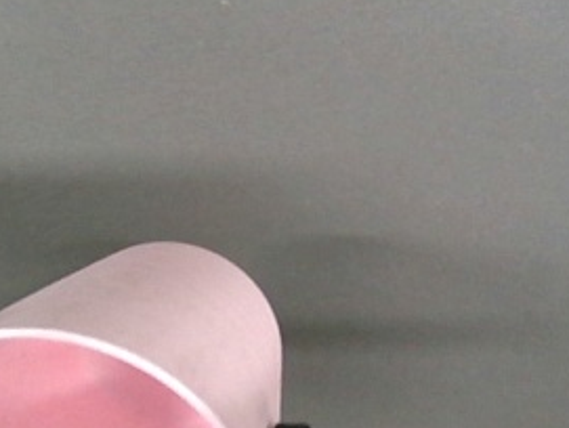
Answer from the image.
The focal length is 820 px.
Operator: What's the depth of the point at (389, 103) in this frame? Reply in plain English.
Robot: Roughly 0.25 m.
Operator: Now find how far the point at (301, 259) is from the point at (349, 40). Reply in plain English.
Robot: Straight line: 0.07 m.
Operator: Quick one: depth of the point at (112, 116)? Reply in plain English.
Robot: I'd say 0.25 m.
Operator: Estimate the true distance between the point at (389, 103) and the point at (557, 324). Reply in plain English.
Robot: My estimate is 0.09 m.
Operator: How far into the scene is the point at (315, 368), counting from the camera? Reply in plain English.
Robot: I'd say 0.27 m.
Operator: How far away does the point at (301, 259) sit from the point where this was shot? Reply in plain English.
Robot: About 0.26 m from the camera.
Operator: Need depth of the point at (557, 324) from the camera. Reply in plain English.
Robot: About 0.27 m.
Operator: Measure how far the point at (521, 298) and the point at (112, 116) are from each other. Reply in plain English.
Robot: The distance is about 0.15 m.
